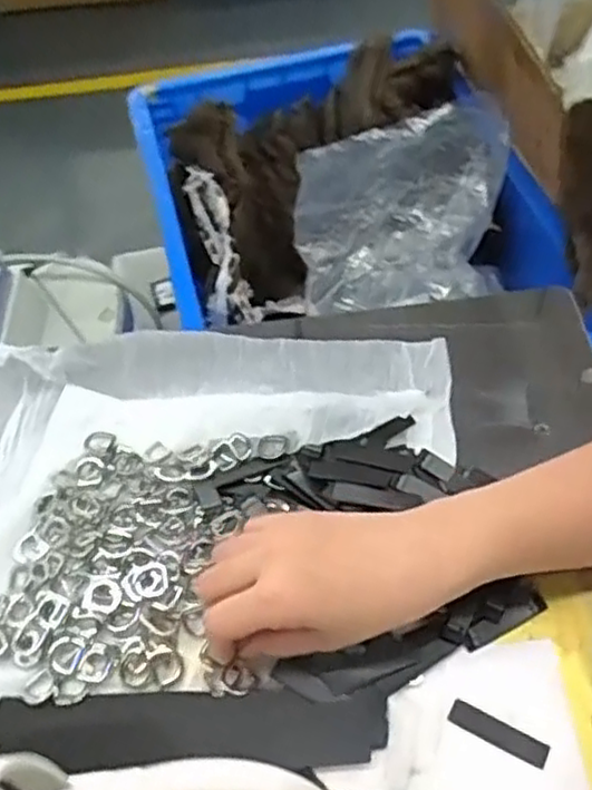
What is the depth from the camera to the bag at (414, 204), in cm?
72.5
